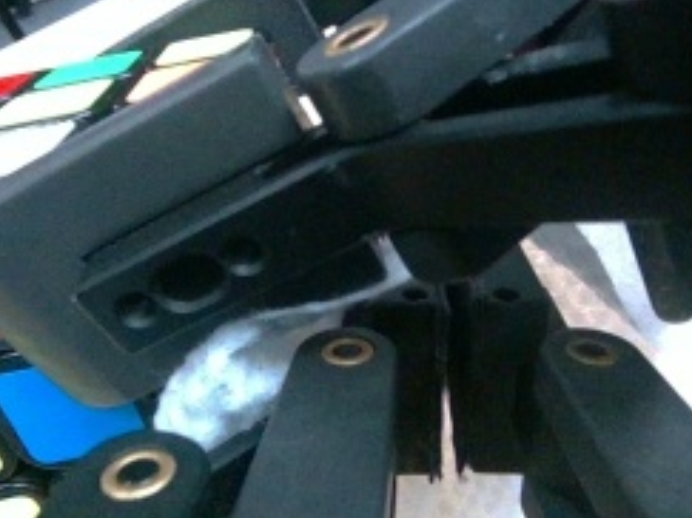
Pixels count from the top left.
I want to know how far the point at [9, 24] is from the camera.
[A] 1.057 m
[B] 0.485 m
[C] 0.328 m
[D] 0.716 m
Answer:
[A] 1.057 m
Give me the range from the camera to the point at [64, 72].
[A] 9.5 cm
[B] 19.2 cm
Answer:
[A] 9.5 cm
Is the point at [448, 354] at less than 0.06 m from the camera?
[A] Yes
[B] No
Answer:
[B] No
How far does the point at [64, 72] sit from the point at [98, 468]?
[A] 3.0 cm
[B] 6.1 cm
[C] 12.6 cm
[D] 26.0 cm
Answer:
[B] 6.1 cm
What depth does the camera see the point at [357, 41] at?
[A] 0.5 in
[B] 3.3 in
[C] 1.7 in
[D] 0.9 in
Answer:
[C] 1.7 in
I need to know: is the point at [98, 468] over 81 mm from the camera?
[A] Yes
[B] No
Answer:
[B] No
